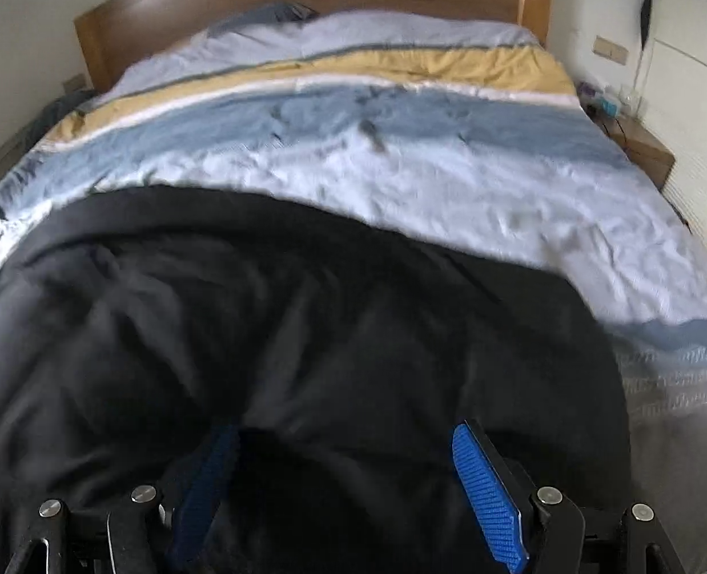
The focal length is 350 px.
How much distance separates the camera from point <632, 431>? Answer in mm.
188 mm
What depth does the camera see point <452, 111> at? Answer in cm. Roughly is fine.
59 cm
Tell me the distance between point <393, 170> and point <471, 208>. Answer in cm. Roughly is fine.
11 cm
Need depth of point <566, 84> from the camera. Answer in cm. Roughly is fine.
68 cm
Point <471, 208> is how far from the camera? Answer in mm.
362 mm
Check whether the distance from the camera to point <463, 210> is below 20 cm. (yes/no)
No
